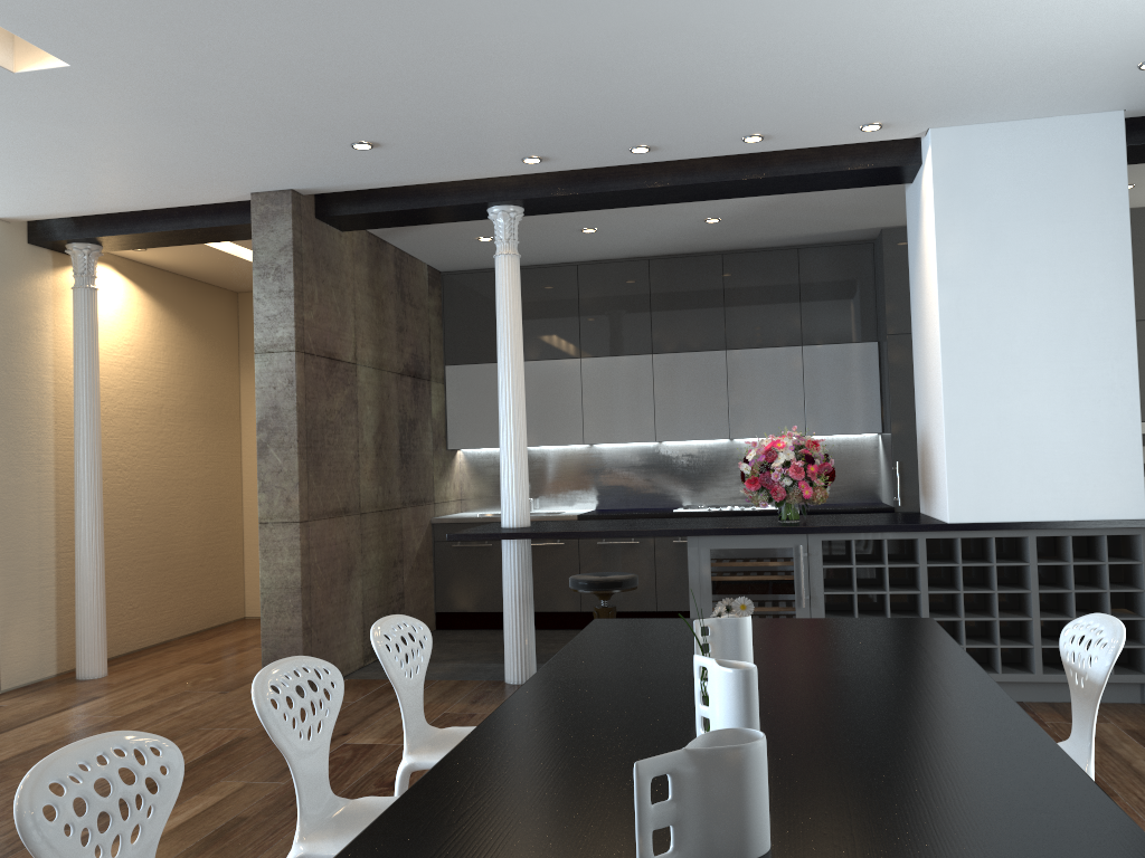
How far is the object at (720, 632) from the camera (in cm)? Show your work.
Edge pixels: (726, 597), (726, 659)
Real size ≈ 15.6 cm
Size in pixels = 659 − 597 = 62 px
Focal length ≈ 990 px
Depth = focal length × real size ÷ size in pixels = 990 × 15.6 ÷ 62 = 249.1 cm
